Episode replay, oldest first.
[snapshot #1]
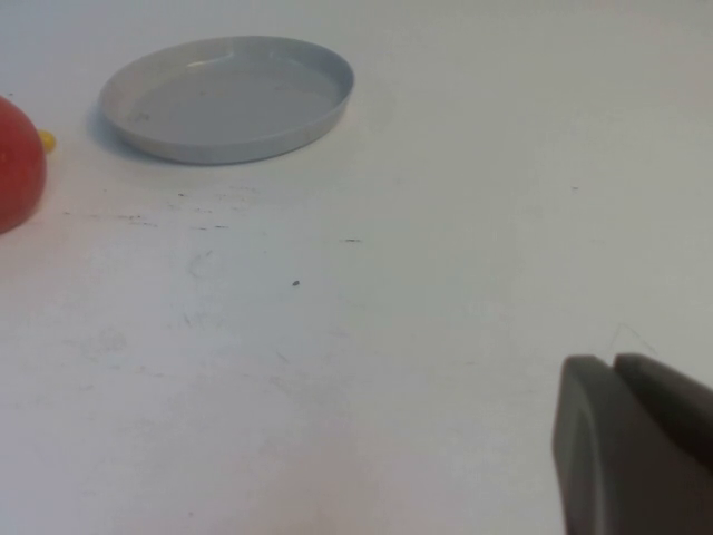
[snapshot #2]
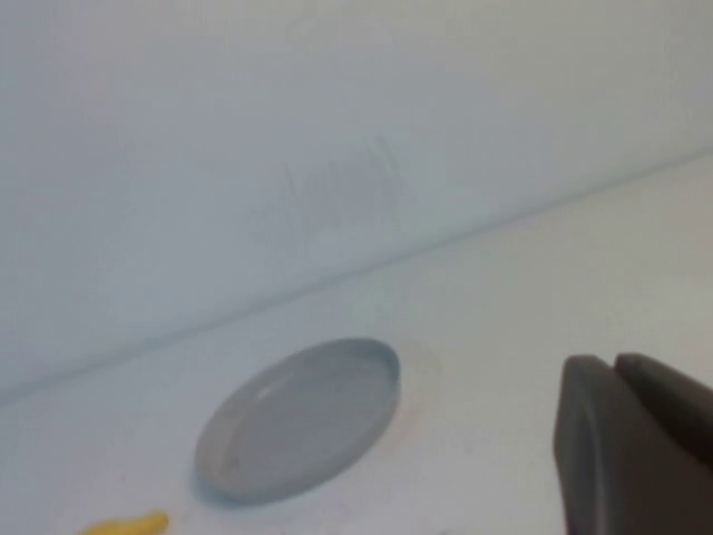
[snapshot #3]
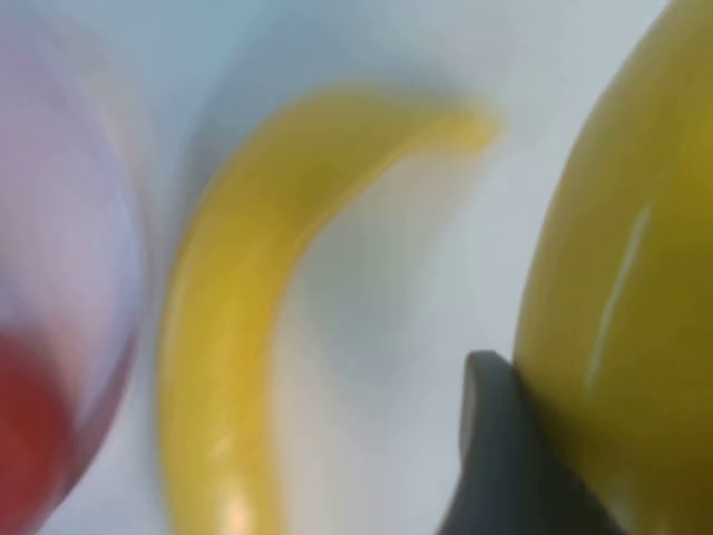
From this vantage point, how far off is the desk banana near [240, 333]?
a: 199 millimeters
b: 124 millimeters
a
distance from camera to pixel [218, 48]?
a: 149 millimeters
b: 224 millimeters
b
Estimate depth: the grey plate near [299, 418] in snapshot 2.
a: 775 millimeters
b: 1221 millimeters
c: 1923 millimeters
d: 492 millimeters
d
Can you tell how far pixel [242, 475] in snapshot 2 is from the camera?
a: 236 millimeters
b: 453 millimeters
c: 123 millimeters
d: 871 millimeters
b
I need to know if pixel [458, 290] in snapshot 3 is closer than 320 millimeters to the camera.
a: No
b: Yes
b
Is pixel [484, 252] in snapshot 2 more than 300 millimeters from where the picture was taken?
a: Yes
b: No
a
